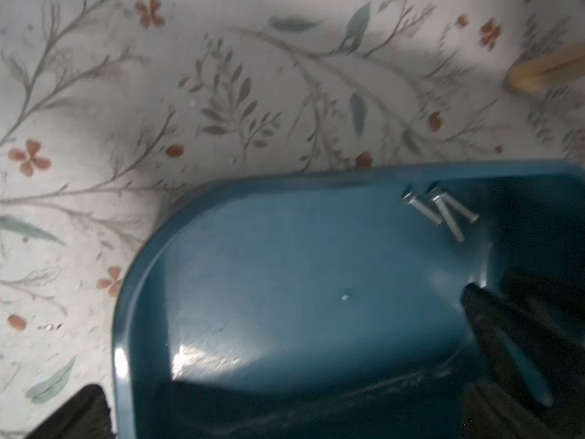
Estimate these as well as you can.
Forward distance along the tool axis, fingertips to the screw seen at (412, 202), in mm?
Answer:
Close to 138 millimeters.
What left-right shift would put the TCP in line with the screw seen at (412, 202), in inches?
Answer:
Around 3.2 inches right.
